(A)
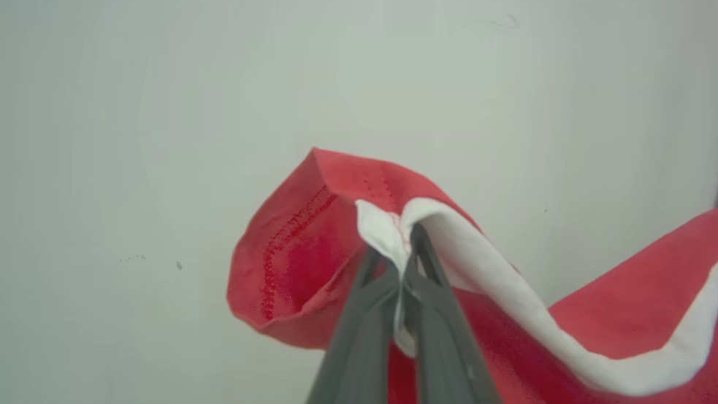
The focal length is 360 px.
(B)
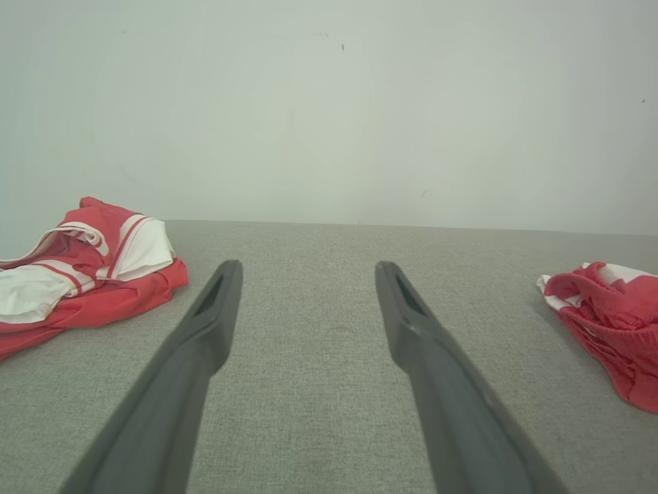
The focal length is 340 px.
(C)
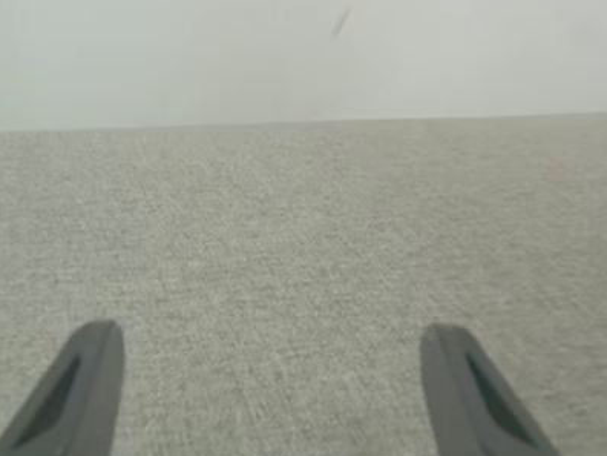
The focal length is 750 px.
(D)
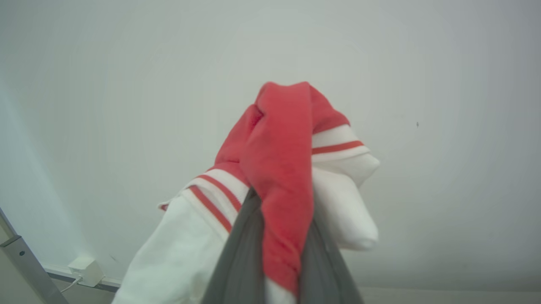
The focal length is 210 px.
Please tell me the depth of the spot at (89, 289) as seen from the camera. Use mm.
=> 703 mm
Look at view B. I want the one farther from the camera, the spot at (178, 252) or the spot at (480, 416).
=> the spot at (178, 252)
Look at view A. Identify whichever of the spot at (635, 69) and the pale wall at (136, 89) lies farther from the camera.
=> the spot at (635, 69)
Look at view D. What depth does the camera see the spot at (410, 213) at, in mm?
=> 406 mm
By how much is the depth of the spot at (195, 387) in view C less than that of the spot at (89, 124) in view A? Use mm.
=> 190 mm
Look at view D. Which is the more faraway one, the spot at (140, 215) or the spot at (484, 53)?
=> the spot at (140, 215)
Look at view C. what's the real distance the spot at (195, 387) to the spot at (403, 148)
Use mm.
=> 156 mm
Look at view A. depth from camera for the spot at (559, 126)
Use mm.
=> 577 mm
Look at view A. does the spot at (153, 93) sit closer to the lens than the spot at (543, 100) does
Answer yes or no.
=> yes
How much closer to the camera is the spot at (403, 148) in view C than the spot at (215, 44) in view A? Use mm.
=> 95 mm
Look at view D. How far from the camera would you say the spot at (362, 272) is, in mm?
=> 469 mm
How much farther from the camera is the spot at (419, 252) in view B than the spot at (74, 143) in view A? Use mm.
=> 103 mm
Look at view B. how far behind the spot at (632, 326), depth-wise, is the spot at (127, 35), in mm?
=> 271 mm
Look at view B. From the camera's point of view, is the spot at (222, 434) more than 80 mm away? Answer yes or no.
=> yes
